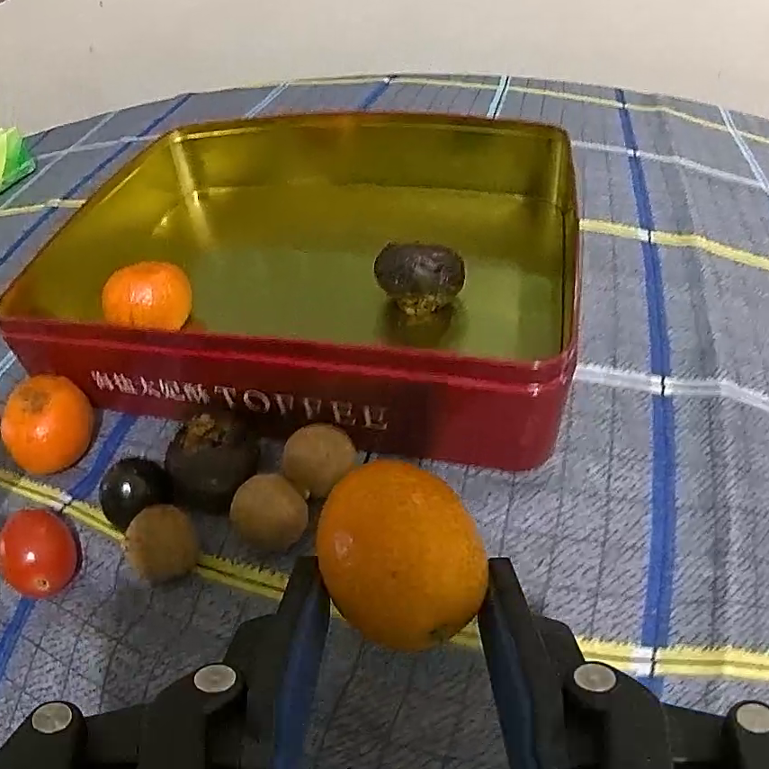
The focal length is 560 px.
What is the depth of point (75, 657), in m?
0.151
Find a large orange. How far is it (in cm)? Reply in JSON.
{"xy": [397, 542], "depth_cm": 10.1}
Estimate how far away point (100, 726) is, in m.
0.067
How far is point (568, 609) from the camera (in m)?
0.155
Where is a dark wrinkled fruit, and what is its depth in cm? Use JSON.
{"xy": [422, 278], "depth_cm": 21.1}
